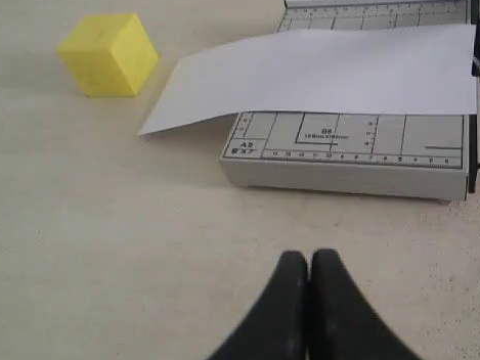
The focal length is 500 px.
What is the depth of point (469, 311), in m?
0.303
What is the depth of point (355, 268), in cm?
33.6
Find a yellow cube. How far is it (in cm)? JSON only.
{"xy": [110, 55], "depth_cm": 47.7}
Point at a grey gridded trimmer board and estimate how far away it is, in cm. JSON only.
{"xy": [376, 154], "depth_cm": 35.0}
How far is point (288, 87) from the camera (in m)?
0.419
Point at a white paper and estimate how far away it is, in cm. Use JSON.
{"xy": [411, 71], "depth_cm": 40.2}
